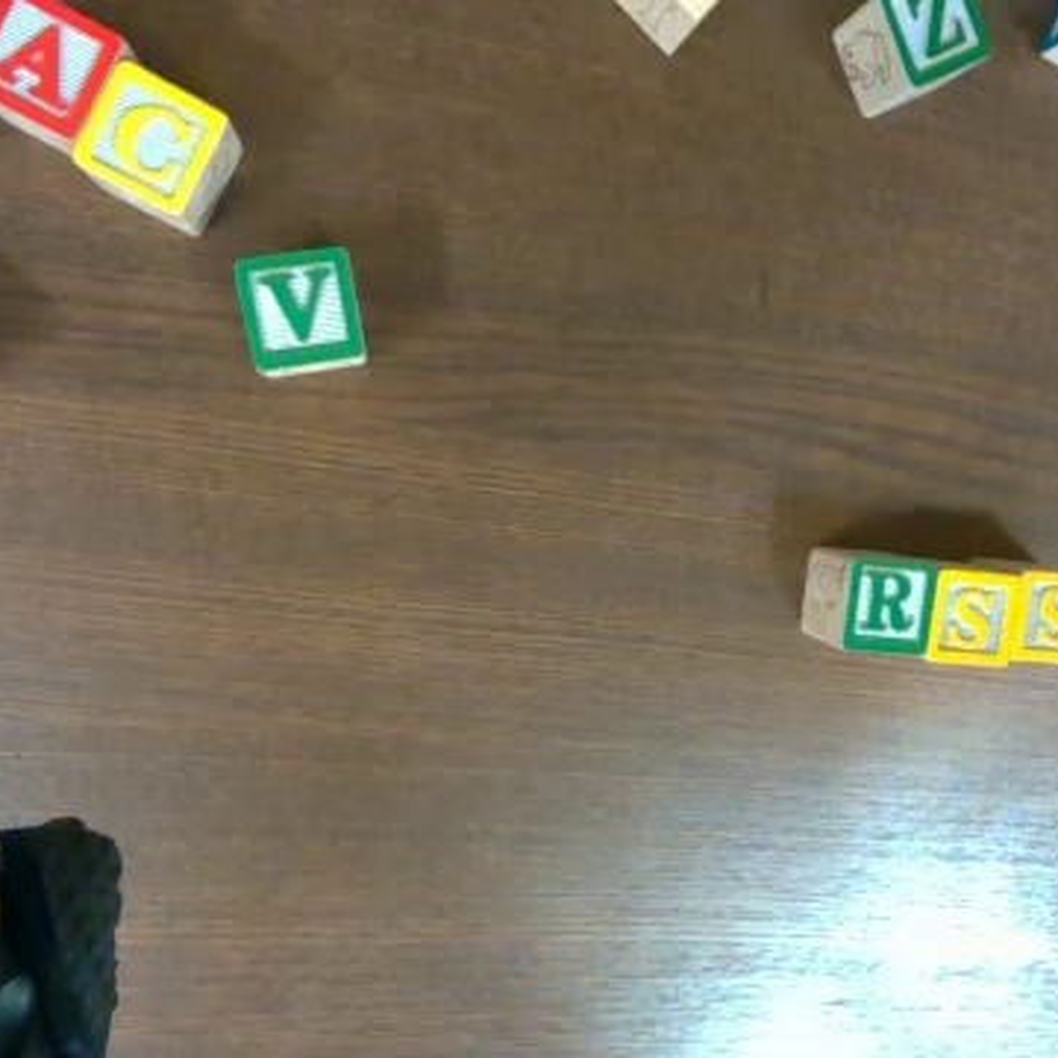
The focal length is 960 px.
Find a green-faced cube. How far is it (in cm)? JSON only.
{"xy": [301, 307], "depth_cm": 25.7}
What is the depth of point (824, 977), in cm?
34.5
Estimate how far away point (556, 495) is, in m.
0.31
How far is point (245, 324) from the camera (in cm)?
28.4
